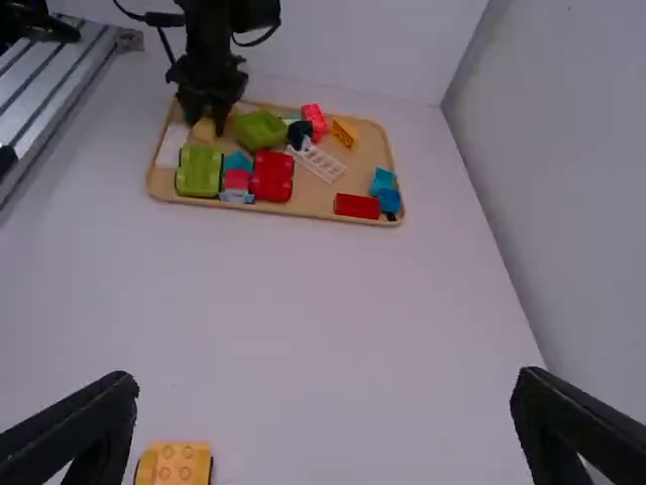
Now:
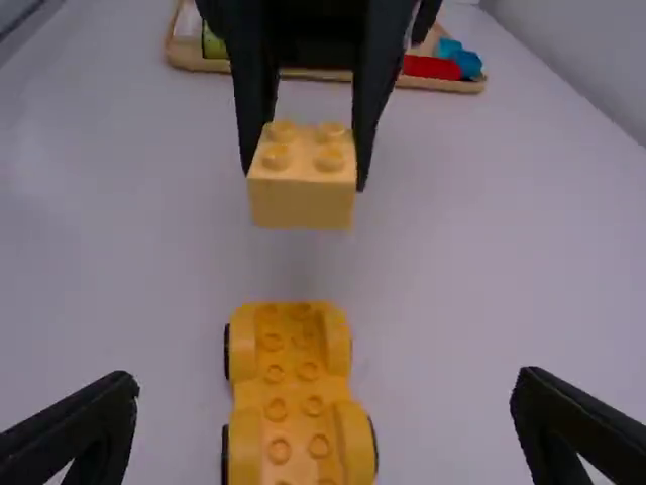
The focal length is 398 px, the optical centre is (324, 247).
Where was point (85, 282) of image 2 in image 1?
hidden
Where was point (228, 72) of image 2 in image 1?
[196, 203]
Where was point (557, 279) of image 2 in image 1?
[383, 421]
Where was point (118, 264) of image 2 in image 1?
hidden
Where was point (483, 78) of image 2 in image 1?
[402, 214]
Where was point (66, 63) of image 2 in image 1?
[70, 193]
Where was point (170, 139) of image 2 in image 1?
[137, 280]
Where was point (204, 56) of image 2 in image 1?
[176, 191]
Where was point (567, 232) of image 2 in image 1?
[409, 379]
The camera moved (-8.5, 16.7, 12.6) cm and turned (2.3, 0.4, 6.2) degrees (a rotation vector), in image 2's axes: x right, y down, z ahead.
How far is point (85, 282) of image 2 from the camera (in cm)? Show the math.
Same point in image 1: hidden, so can't triangulate
Estimated depth ≈ 21.9 cm
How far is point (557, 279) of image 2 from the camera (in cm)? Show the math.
Same point in image 1: (383, 421)
Lens distortion: small
Without the rotation = (383, 421) rotated by (-2.3, -0.4, -6.2) degrees = (401, 433)
Disparity in x = 401 − 557 = -156 px
Pixels from centre = 401 − 324 = 77 px
Depth = (focal length × move right − pixels from centre × move ahead) / disparity = (398 × (-8.5) − 77 × 12.6) / (-156) = (-3383 − 970.2) / (-156) = -4353.2 / (-156) = 27.9 cm
